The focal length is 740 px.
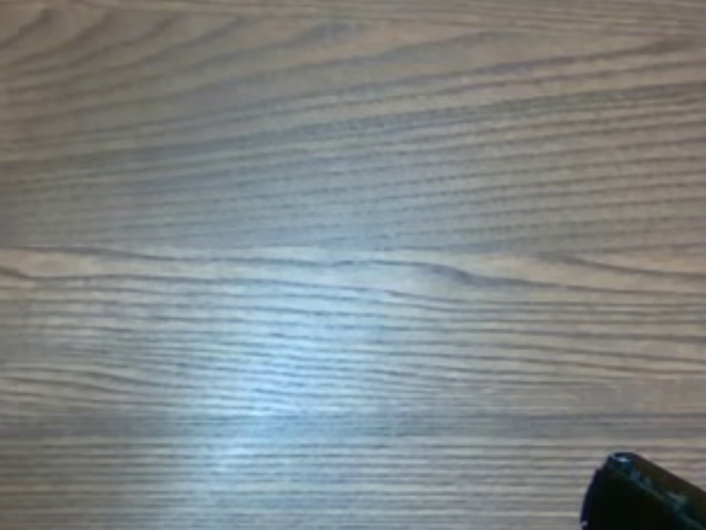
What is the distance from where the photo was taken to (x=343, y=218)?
1.134ft

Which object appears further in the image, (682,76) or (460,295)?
(682,76)

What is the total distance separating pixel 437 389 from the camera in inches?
13.27

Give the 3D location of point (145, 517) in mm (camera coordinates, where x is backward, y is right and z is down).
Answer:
(-293, -83, 101)

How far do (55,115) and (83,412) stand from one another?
13.5 centimetres

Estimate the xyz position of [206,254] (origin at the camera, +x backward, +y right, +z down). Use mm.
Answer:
(-325, -65, -5)

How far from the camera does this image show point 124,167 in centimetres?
32.5

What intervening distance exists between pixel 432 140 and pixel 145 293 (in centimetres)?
15.7

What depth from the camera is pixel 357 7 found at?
0.38 meters

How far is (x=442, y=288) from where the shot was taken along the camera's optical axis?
13.75 inches

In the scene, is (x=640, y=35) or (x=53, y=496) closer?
(x=53, y=496)

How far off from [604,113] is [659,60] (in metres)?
0.05

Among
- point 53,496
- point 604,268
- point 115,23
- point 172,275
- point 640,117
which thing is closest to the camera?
point 53,496

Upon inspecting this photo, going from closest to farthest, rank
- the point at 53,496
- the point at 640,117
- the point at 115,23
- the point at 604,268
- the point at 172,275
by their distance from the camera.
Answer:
the point at 53,496
the point at 172,275
the point at 115,23
the point at 604,268
the point at 640,117

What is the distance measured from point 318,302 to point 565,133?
6.13 inches

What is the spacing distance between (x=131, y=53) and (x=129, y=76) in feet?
0.04

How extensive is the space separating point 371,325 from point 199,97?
0.436ft

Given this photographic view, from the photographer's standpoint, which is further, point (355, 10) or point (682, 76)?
point (682, 76)

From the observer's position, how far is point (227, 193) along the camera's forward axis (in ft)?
1.10

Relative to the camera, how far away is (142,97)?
0.34 m

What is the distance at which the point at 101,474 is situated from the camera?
0.29m

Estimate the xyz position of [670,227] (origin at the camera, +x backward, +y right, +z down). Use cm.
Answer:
(-38.7, 15.2, -1.9)

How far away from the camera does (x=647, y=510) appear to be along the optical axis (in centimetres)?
9.0
